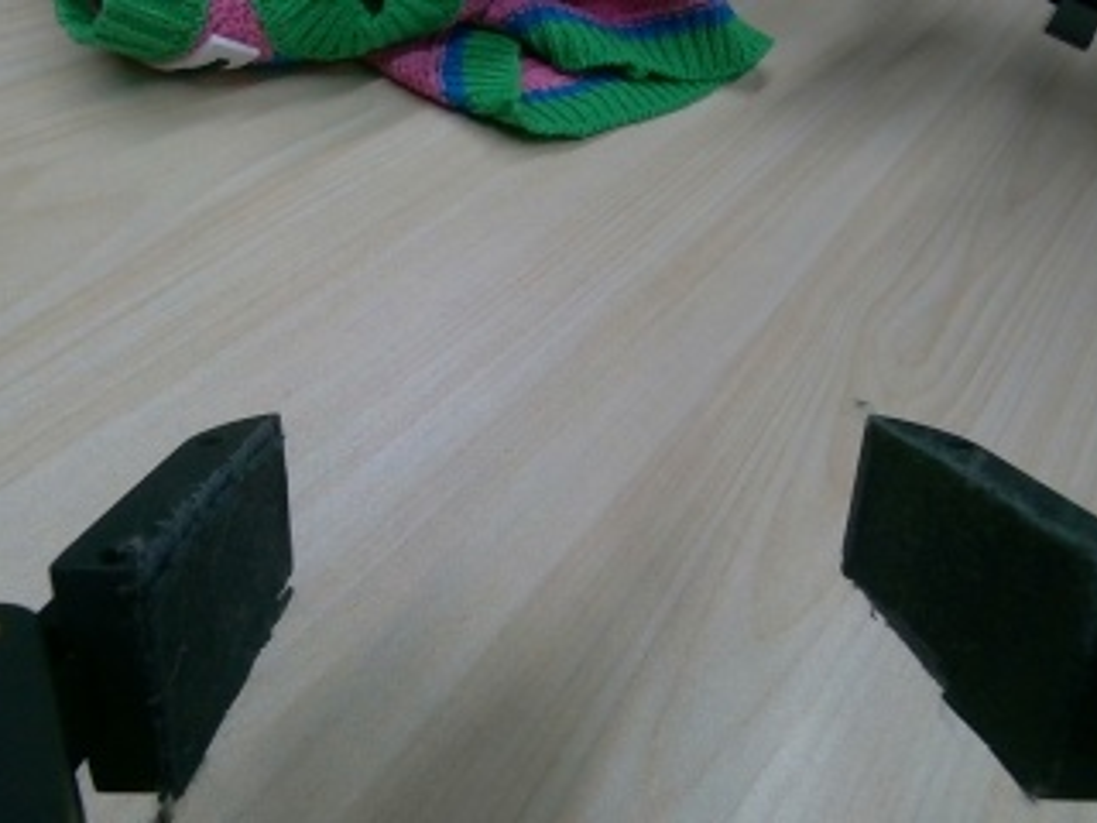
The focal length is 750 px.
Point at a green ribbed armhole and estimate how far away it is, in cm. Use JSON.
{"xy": [162, 32], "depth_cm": 18.1}
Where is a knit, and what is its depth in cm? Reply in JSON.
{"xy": [550, 66], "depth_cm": 23.5}
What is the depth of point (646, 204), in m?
0.212
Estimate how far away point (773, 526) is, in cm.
15.9
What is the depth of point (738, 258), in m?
0.206
